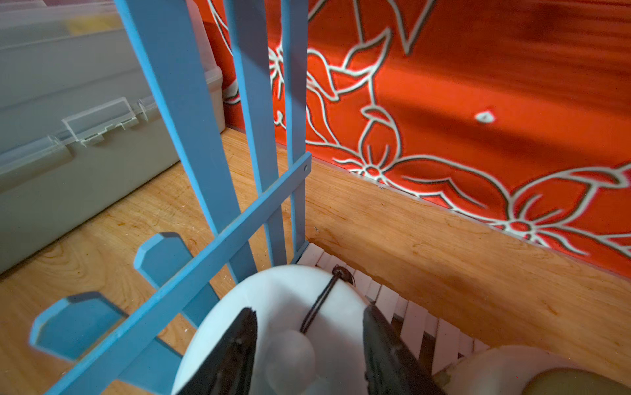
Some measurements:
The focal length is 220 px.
What's the depth to the round knob @ x=290, y=349?
=> 8.7 cm
which one is more distant the spot at x=336, y=361 or the spot at x=453, y=271
=> the spot at x=453, y=271
Less than 20 cm from the camera: is that where the spot at x=437, y=214 is?
=> no
What depth would a depth sensor at the camera report for the spot at x=62, y=175?
=> 27.3 cm
How far is the spot at x=126, y=221 from where the picture was taken?
=> 32.4 cm
